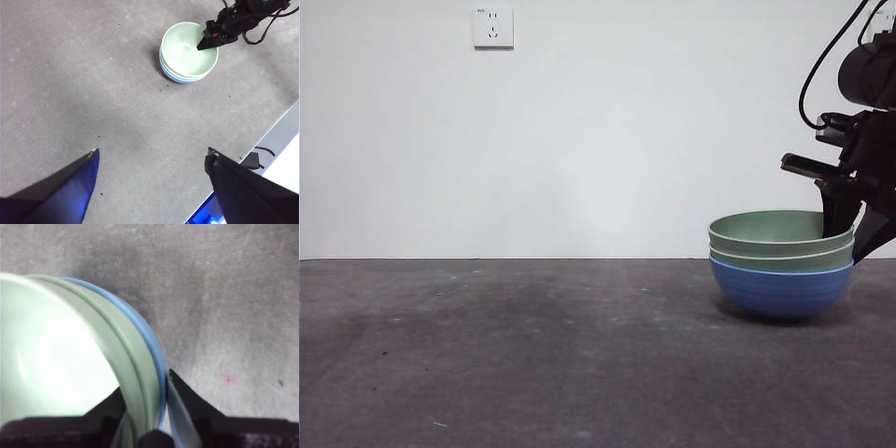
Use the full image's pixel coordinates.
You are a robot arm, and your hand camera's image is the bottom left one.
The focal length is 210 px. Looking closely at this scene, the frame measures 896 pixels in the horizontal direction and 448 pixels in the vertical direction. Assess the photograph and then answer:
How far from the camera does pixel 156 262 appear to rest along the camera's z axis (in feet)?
0.610

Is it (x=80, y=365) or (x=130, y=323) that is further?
(x=80, y=365)

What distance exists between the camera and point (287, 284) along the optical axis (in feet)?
0.518

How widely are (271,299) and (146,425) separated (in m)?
0.132

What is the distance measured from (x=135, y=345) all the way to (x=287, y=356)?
0.413 ft

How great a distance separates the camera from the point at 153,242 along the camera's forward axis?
0.186m

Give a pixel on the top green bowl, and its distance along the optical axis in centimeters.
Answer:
(60, 359), 15.9 centimeters

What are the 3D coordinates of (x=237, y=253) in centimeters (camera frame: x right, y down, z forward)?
(6.6, -6.4, 16.7)

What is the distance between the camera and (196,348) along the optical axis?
179mm

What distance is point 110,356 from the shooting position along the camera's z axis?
0.084 meters

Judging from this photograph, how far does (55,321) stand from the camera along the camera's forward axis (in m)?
0.146

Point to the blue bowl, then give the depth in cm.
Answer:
[151,343], 11.7 cm

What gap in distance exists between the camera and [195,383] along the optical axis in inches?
7.12

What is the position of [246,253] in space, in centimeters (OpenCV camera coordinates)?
(7.3, -6.4, 16.5)

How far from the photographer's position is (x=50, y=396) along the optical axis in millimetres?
164

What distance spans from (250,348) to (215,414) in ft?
0.340

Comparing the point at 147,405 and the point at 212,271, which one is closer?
the point at 147,405

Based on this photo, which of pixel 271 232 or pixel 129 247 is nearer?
pixel 271 232

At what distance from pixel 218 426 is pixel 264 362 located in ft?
0.424
